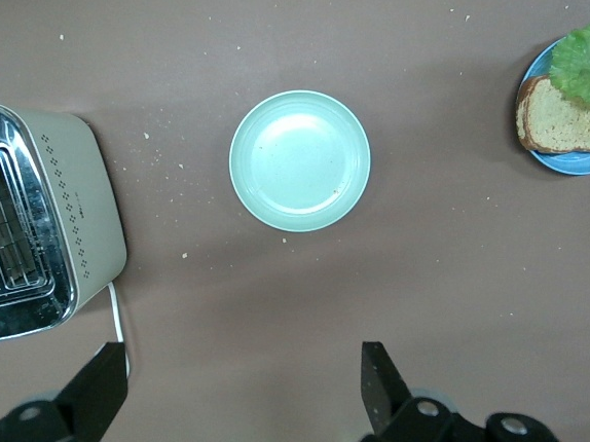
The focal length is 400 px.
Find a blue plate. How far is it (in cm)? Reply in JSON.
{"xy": [572, 163], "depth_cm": 56.7}
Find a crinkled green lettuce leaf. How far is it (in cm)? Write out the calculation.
Position in the image: (572, 72)
Opposite edges: (572, 31), (572, 98)
Size in pixels = 98 - 31 = 67 px
Physical size ≈ 8.9 cm
Depth = focal length · physical size / size in pixels = 400 · 8.9 / 67 = 53.1 cm
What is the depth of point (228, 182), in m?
0.585
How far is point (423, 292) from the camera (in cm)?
61.2
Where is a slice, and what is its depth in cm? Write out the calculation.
Position in the image: (553, 123)
Opposite edges: (556, 87), (556, 152)
Size in pixels = 152 - 87 = 65 px
Physical size ≈ 8.8 cm
Depth = focal length · physical size / size in pixels = 400 · 8.8 / 65 = 54.2 cm
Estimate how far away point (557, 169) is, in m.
0.560
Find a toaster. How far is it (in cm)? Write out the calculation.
Position in the image: (26, 169)
Opposite edges: (32, 110), (32, 332)
Size in pixels = 332 - 110 = 222 px
Physical size ≈ 24.0 cm
Depth = focal length · physical size / size in pixels = 400 · 24.0 / 222 = 43.2 cm
